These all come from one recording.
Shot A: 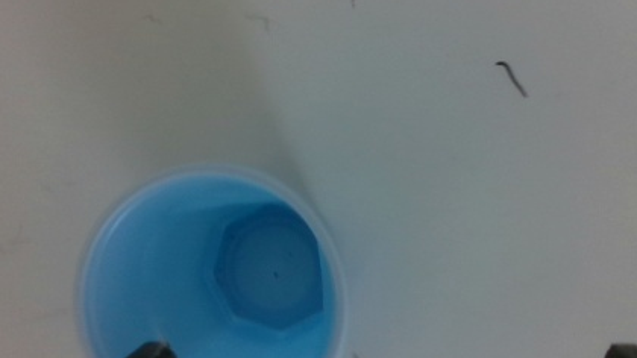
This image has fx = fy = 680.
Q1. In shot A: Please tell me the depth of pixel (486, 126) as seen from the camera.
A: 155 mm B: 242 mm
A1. B

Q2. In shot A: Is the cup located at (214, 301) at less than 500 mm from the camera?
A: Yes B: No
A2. A

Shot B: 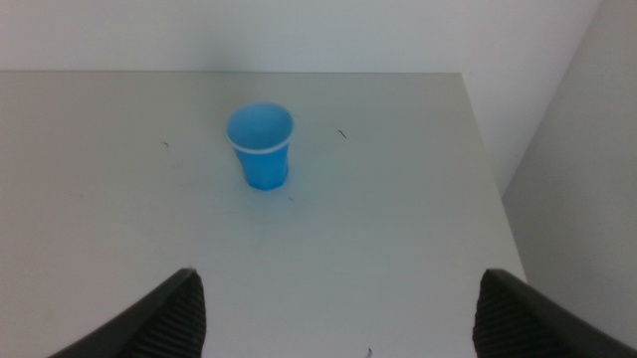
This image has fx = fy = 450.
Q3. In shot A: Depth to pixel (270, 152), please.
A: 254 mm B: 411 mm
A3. A

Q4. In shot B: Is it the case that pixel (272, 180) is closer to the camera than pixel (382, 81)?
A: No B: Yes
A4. B

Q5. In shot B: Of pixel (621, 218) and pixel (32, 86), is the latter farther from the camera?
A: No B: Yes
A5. B

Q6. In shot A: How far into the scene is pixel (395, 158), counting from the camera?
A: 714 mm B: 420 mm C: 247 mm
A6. C

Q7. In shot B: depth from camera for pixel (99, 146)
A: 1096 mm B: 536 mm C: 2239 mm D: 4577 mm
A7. B

